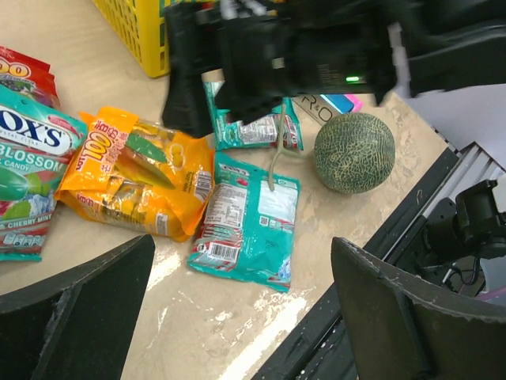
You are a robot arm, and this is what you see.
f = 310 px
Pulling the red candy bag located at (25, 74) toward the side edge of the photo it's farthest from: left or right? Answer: right
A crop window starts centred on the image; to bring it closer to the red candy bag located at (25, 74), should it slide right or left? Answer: left
